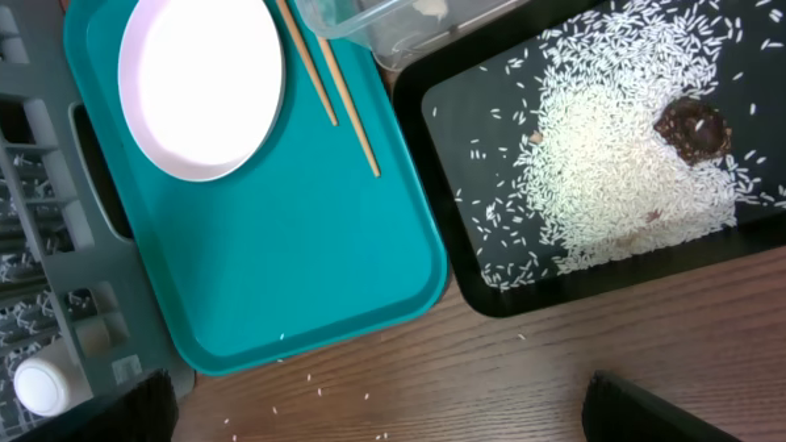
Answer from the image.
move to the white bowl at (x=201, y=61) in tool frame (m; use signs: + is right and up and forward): -0.165, 0.055, 0.349
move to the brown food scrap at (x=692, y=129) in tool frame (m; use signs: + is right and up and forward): 0.197, 0.021, 0.200
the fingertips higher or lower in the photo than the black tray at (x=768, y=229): lower
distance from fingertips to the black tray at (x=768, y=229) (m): 0.290
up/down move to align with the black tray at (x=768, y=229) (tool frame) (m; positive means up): -0.032
